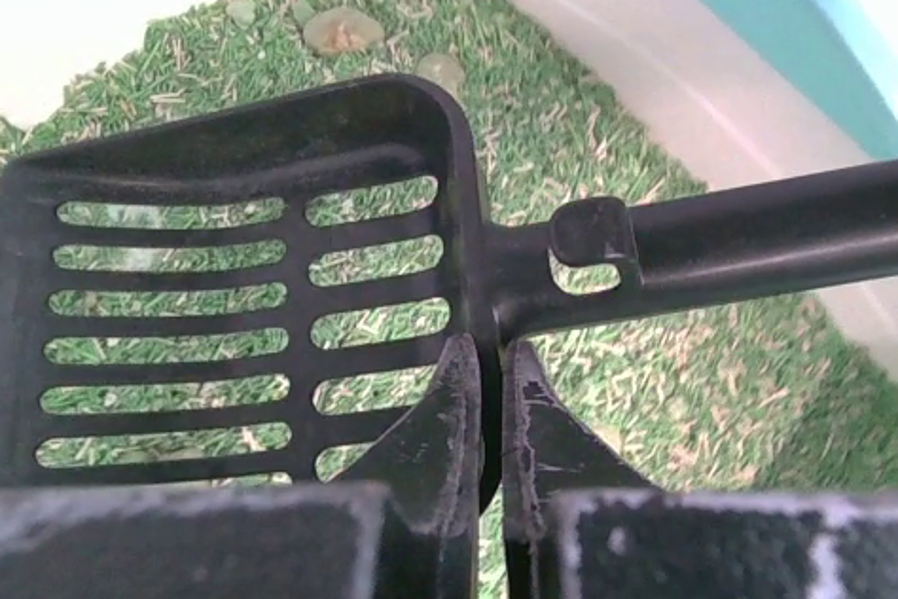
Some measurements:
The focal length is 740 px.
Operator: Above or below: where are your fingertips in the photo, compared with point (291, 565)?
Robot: Above
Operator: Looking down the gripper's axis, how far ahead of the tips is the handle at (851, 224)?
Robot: 13 millimetres
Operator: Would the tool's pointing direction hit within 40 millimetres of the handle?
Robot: No
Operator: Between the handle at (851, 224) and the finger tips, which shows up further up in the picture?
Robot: The handle at (851, 224)
